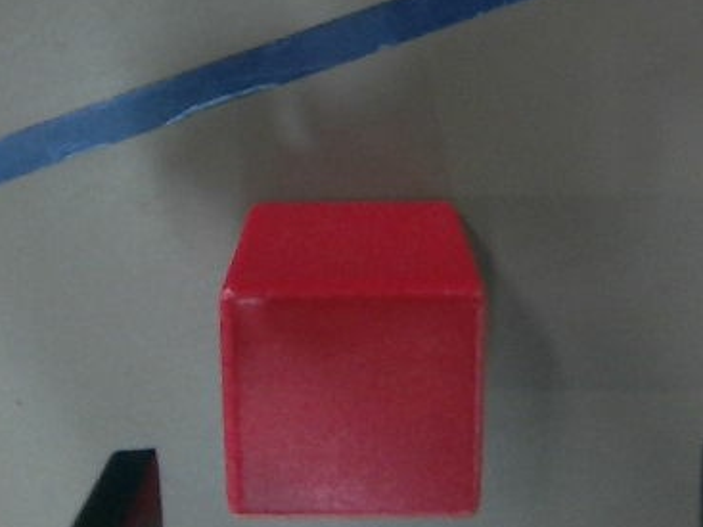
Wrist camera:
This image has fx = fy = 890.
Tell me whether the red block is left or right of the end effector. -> left
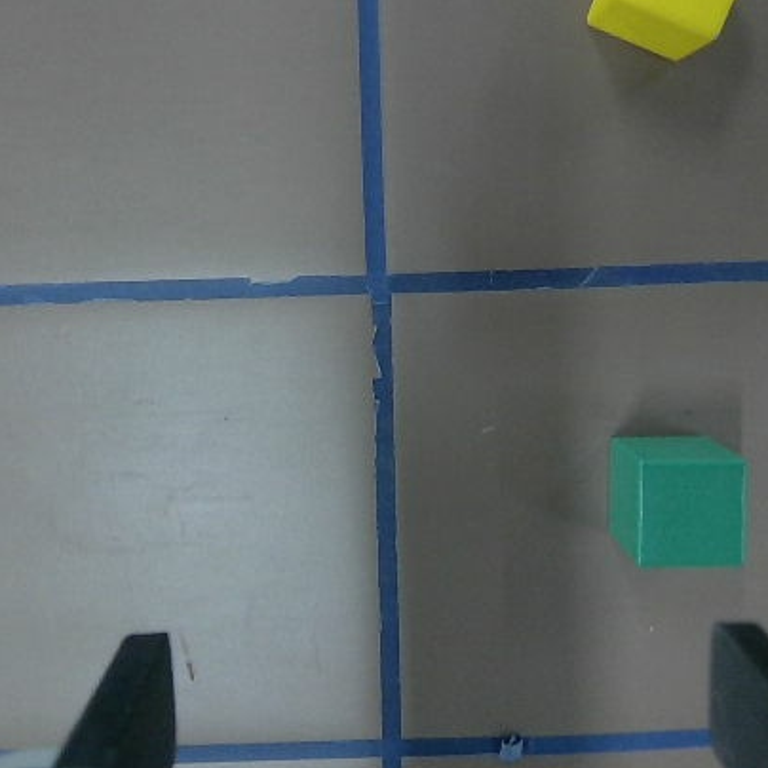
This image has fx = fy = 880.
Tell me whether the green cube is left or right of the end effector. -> right
